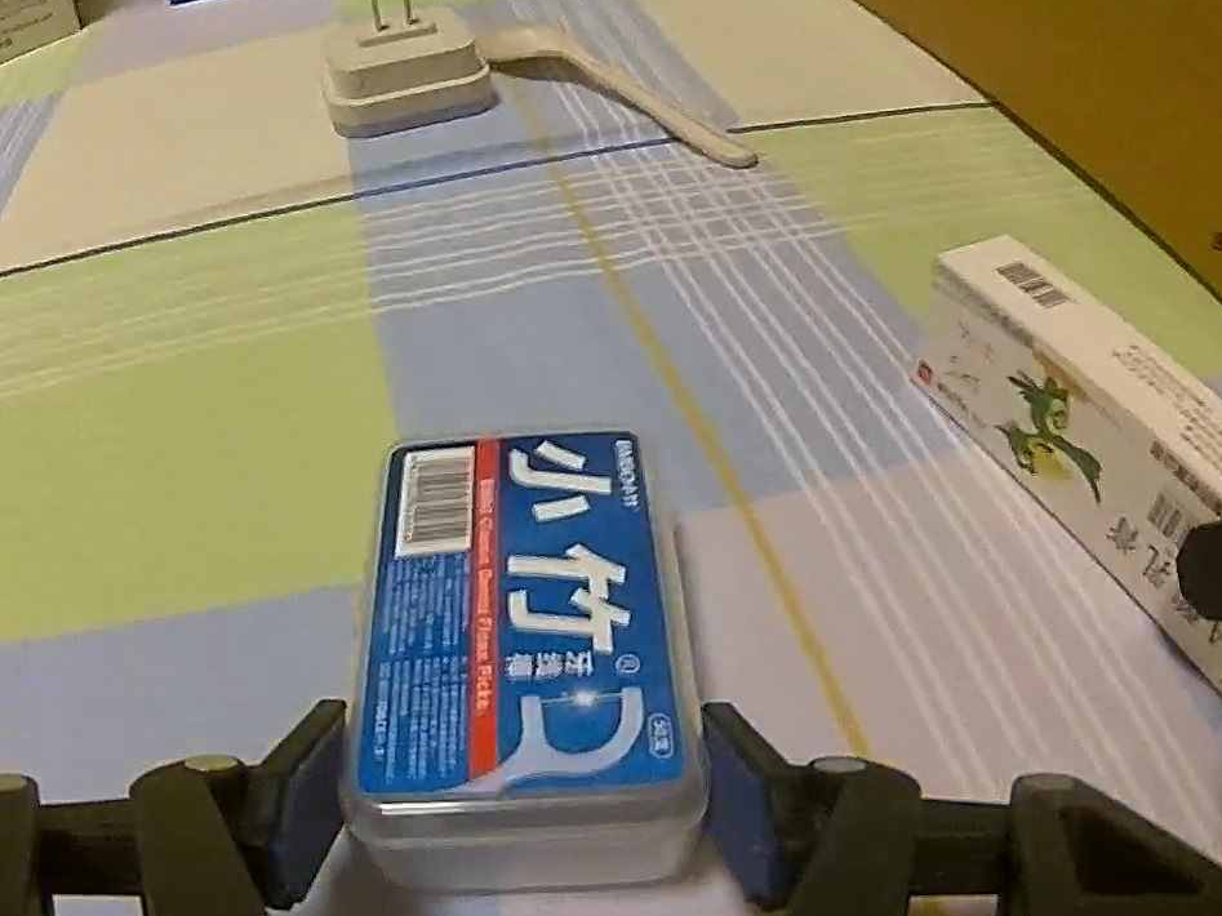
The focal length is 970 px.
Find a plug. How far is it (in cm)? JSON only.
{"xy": [404, 75], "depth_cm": 33.3}
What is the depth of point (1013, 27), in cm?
31.4
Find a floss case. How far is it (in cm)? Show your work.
Pixel: (523, 634)
Edge pixels: (355, 671), (689, 651)
Span in the image = √((689 - 355)² + (671 - 651)²) = 335 px
Real span ≈ 5.0 cm
Distance from the camera = focal length × real span / span in the image = 970 × 5.0 / 335 = 14.5 cm
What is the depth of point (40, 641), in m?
0.20
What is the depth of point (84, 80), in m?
0.42
